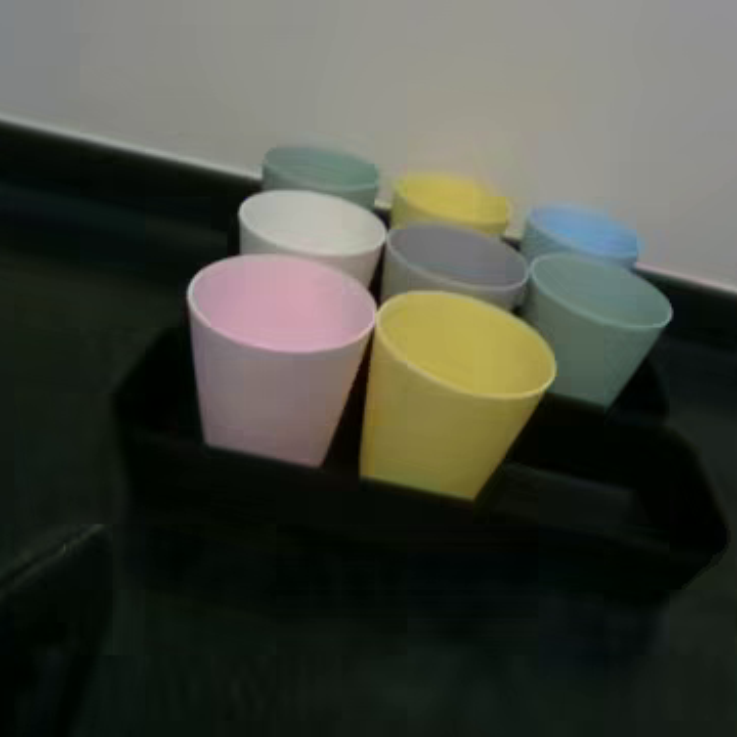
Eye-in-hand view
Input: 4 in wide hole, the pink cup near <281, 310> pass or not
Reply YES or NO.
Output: YES
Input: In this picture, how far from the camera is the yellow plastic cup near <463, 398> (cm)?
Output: About 26.2 cm
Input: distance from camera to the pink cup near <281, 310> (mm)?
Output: About 315 mm
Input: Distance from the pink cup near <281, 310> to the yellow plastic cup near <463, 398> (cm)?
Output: About 10.5 cm
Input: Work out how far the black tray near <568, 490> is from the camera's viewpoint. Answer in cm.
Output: About 35.3 cm
